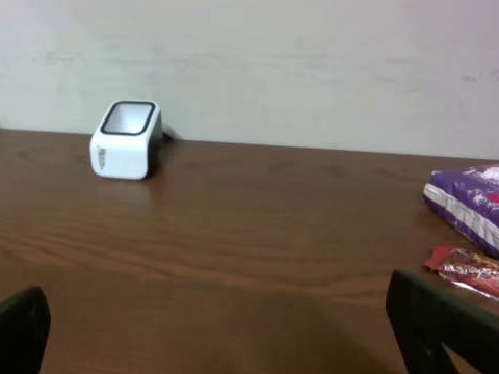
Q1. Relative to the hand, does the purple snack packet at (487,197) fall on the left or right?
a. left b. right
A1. b

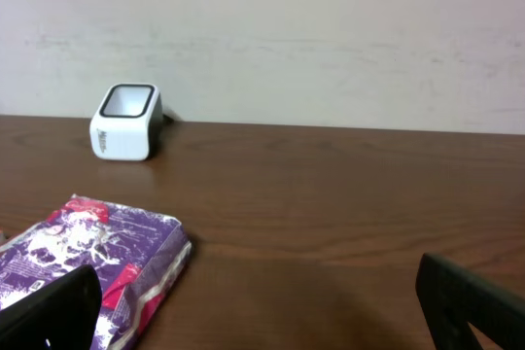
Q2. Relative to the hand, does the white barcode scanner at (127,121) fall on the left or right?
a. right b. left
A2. b

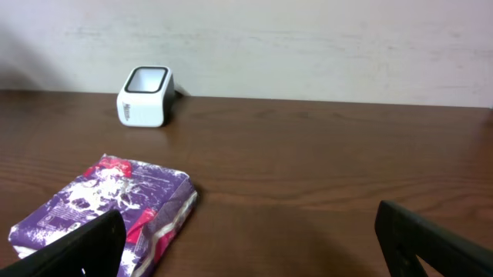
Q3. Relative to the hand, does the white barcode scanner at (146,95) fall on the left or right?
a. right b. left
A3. b

